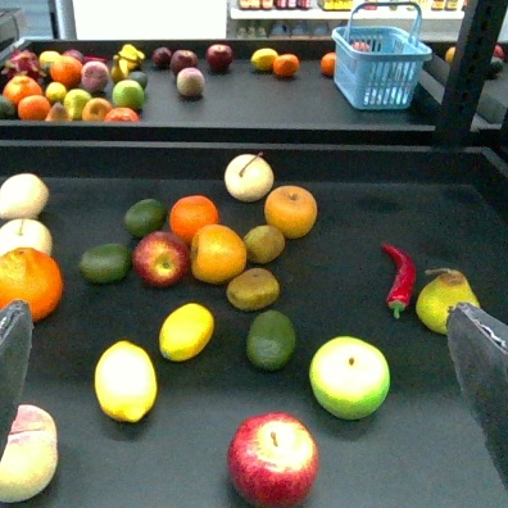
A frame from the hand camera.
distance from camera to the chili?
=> about 728 mm
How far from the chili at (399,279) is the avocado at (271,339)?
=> about 246 mm
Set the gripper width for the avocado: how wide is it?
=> about 57 mm
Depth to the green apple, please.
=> about 540 mm
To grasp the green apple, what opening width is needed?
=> about 85 mm
